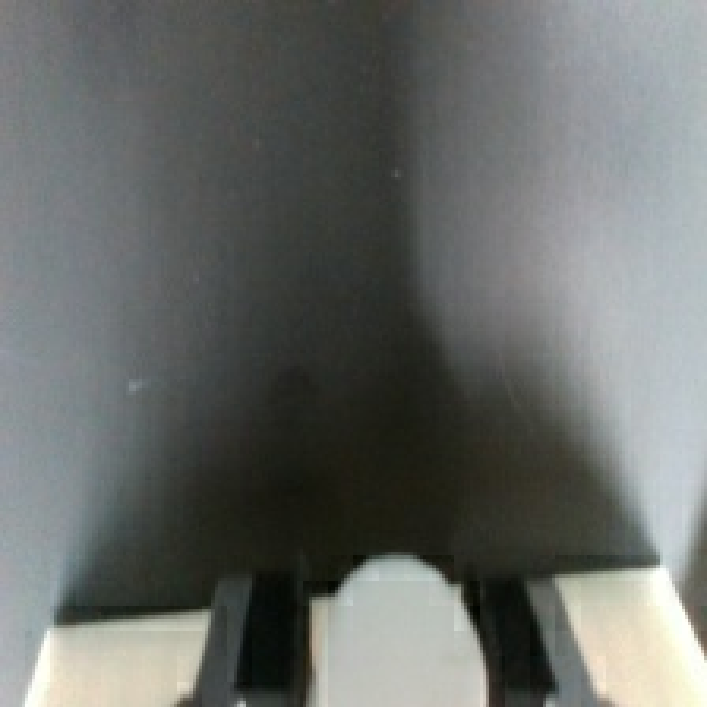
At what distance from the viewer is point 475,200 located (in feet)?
0.249

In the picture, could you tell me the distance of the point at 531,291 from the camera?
0.082 m

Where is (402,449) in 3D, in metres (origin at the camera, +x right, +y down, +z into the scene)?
(0.008, 0.010, 0.090)

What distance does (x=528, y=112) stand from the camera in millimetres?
72

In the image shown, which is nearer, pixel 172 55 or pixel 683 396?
pixel 172 55

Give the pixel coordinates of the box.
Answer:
(386, 620)

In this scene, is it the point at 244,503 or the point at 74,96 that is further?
the point at 244,503

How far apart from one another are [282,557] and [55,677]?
40mm

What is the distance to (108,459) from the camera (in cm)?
8.5

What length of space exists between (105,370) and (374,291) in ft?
0.142

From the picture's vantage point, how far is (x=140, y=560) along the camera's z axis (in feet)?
0.304

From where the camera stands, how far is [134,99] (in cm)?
6.7

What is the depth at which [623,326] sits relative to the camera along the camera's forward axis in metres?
0.085

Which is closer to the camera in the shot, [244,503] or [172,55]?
[172,55]

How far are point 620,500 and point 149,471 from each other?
0.289 feet

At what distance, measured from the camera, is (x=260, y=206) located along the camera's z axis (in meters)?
0.073

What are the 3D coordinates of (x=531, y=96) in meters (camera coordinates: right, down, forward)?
(0.025, -0.020, 0.072)
